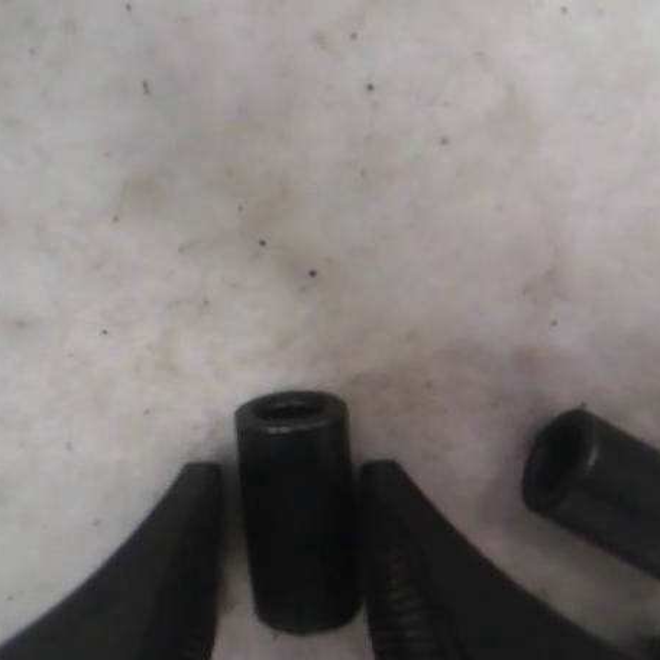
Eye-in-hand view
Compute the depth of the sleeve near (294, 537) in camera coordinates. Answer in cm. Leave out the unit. 10.5
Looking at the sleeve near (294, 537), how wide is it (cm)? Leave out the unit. 1.7
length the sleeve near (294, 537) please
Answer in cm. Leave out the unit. 3.7
